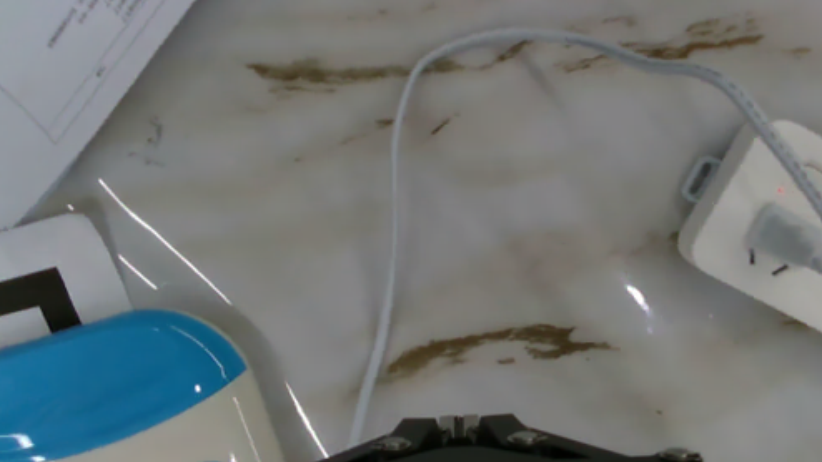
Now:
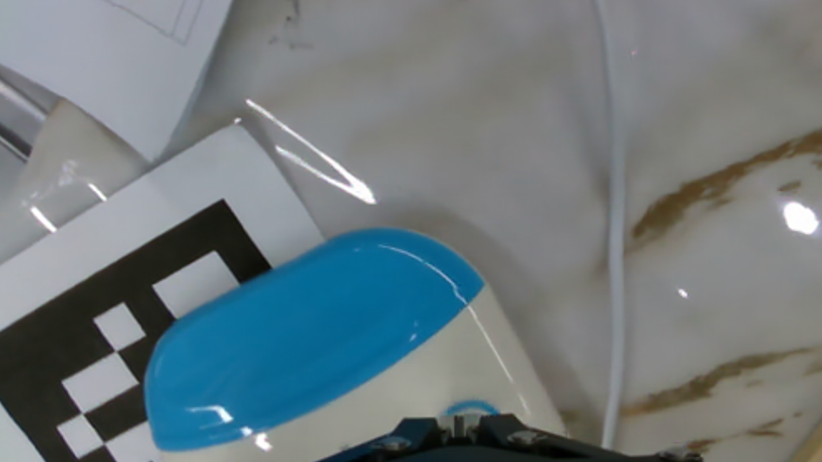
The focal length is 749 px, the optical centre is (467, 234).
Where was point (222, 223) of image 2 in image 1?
[50, 285]
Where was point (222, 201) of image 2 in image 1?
[55, 268]
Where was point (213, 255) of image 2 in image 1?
[36, 308]
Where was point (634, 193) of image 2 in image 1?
[395, 339]
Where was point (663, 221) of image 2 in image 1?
[411, 365]
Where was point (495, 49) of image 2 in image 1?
[312, 206]
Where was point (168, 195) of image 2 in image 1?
[10, 251]
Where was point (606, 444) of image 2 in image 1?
out of view
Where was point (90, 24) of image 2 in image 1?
out of view
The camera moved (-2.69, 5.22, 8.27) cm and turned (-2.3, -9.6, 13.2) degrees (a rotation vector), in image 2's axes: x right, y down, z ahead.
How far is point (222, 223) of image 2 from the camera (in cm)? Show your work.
Match in image 1: (50, 285)
Lens distortion: small
Corrected for the turn = (50, 285) rotated by (2.3, 9.6, -13.2) degrees = (219, 326)
Parallax in y = 326 - 223 = 103 px
Pixels from centre = 326 - 234 = 92 px
Depth = (focal length * move down - pixels from centre * move ahead) / parallax = (749 * 5.22 - 92 * 8.27) / 103 = (3909.78 - 760.84) / 103 = 3148.94 / 103 = 30.6 cm
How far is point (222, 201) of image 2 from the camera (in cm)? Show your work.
Match in image 1: (55, 268)
Lens distortion: small
Corrected for the turn = (55, 268) rotated by (2.3, 9.6, -13.2) degrees = (219, 309)
Parallax in y = 309 - 201 = 108 px
Pixels from centre = 309 - 234 = 75 px
Depth = (focal length * move down - pixels from centre * move ahead) / parallax = (749 * 5.22 - 75 * 8.27) / 108 = (3909.78 - 620.25) / 108 = 3289.53 / 108 = 30.5 cm
